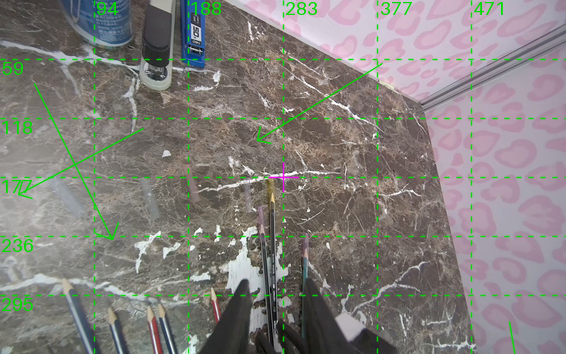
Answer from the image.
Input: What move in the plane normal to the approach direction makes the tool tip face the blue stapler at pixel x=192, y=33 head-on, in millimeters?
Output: Adjust 114 millimetres to the left and 129 millimetres up.
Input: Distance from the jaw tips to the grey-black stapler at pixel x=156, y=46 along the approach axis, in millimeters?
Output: Looks like 195 millimetres.
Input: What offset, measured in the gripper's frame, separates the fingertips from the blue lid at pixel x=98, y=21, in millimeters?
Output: Looks like 193 millimetres to the left, 132 millimetres up and 200 millimetres forward.
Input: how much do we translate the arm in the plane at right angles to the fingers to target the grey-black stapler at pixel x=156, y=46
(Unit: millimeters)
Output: Approximately 132 millimetres to the left and 110 millimetres up.
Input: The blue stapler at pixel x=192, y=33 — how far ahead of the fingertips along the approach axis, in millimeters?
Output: About 262 millimetres, forward only.
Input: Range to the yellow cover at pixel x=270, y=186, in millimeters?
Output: The depth is 316 millimetres.
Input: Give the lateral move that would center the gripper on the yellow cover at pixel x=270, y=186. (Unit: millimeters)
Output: Approximately 9 millimetres to the left.
